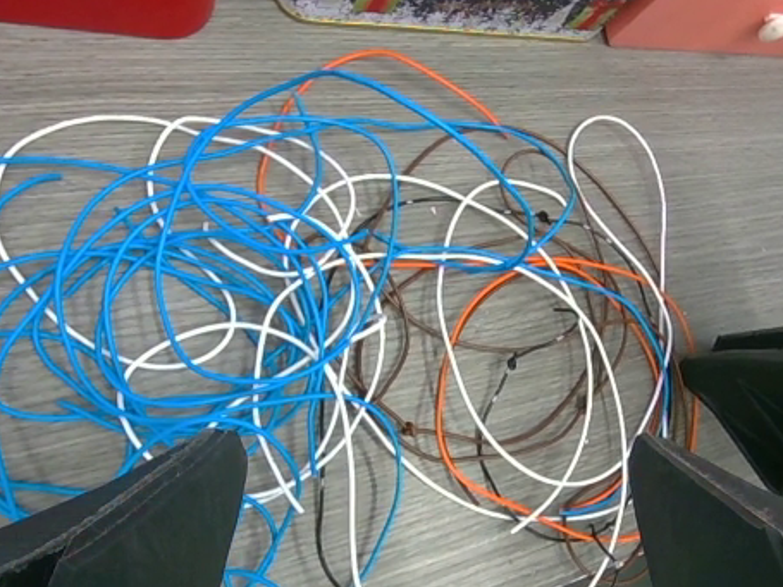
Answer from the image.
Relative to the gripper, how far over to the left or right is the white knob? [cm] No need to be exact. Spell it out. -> Eighteen centimetres to the right
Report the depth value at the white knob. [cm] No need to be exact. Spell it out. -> Thirty-six centimetres
